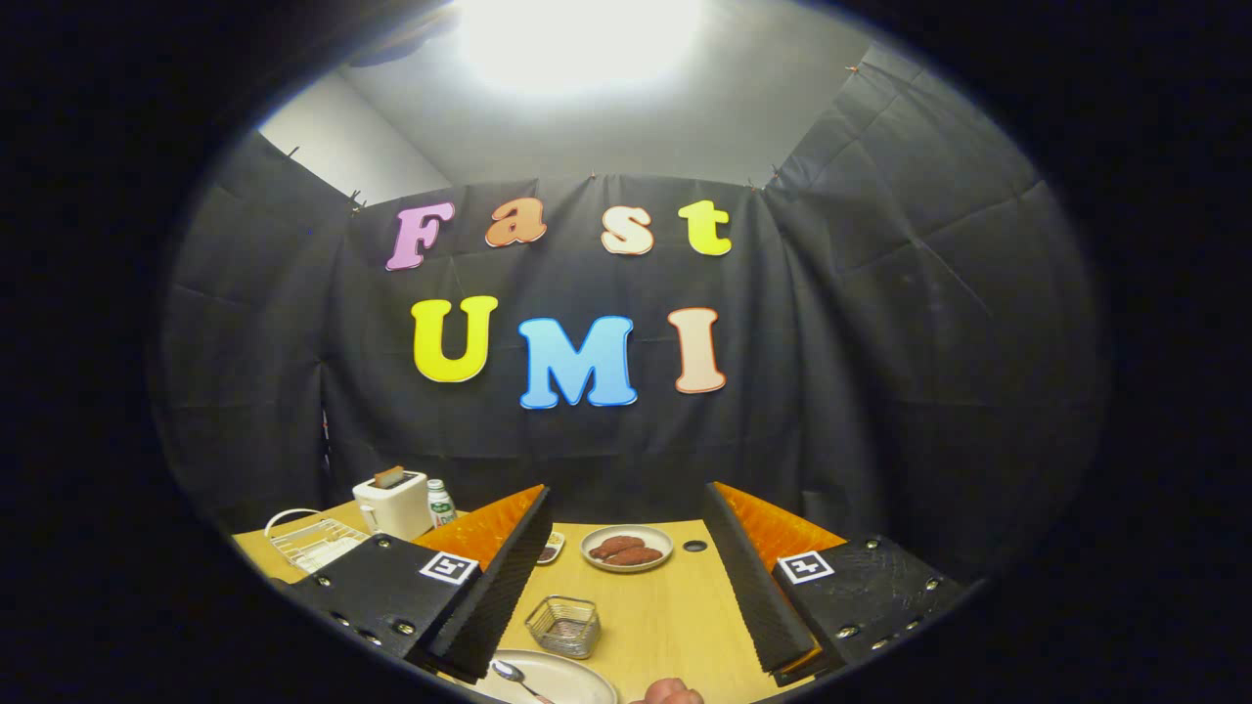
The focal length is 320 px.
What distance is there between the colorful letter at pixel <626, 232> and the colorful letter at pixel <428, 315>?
It's about 73.9 centimeters.
